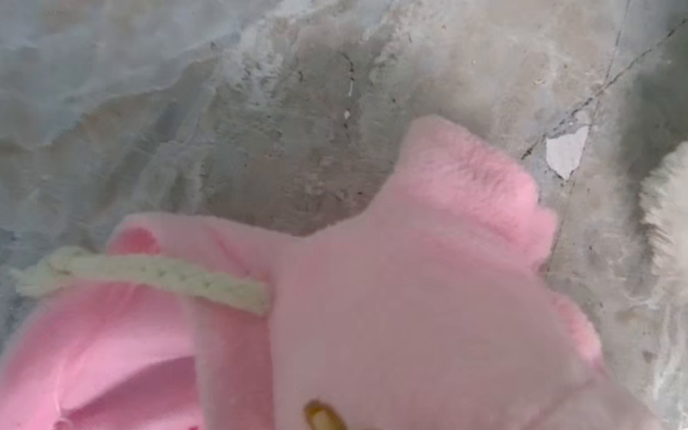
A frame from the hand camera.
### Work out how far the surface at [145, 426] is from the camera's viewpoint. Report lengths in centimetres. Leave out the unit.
16.8

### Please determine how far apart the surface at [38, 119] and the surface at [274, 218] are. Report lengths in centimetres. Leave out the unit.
7.0

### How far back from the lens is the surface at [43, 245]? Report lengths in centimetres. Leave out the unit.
19.8

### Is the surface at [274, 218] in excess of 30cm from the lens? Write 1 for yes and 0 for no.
0

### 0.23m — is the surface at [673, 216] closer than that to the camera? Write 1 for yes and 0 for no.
1

